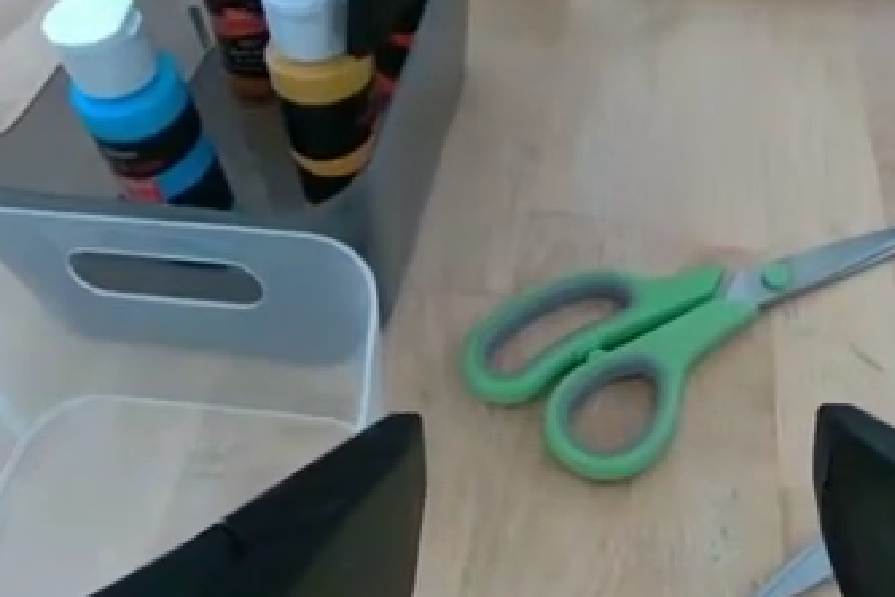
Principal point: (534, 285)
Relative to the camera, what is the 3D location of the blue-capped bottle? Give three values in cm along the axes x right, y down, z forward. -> (-12.4, -5.9, 26.6)
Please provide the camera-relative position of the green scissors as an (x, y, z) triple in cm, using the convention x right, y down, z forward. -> (5.7, 0.7, 30.6)
